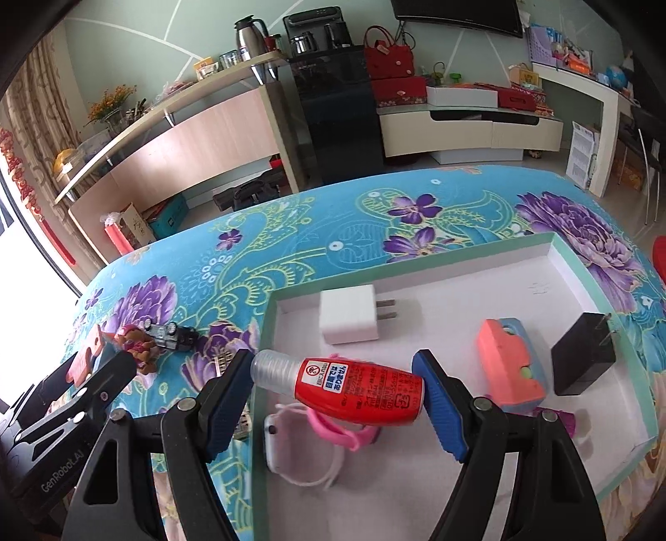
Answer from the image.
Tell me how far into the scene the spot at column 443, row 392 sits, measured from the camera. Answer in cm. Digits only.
8.0
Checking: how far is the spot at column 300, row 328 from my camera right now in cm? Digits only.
21.6
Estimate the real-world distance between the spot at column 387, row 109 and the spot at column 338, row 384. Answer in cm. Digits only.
134.0
